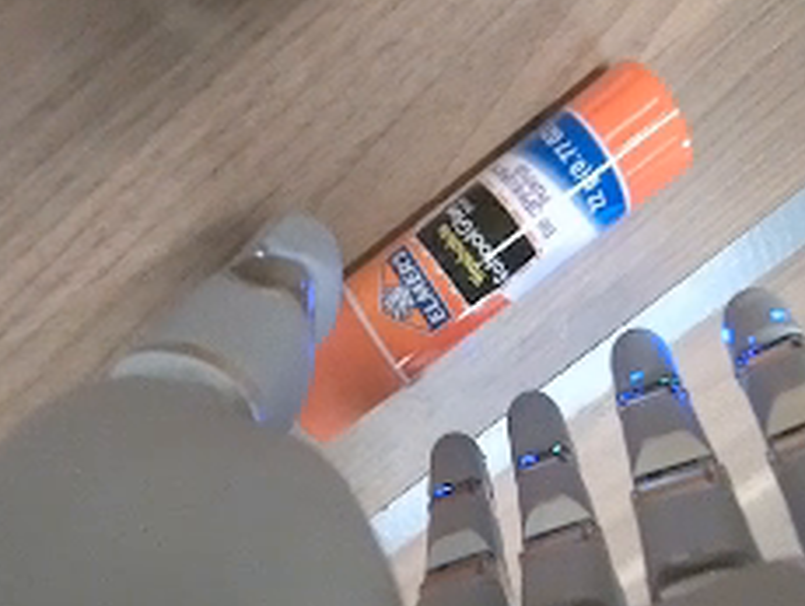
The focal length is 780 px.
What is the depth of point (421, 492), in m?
0.242
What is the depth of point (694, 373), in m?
0.248
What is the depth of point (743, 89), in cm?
19.5
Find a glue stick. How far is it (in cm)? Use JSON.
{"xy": [439, 278], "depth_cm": 17.3}
